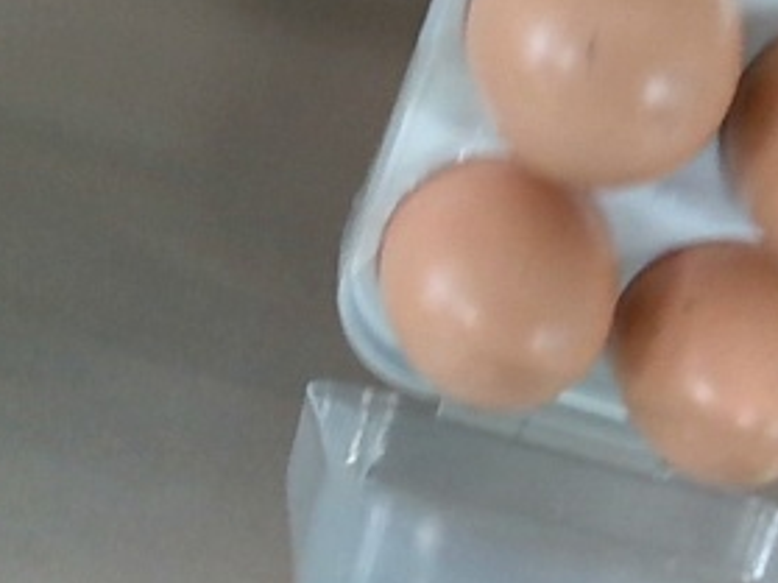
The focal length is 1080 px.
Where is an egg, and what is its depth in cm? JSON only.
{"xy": [603, 37], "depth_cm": 15.4}
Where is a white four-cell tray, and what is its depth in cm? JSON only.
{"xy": [681, 213], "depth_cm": 19.0}
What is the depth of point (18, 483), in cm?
26.9
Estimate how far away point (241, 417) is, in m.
0.258
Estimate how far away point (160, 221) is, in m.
0.225
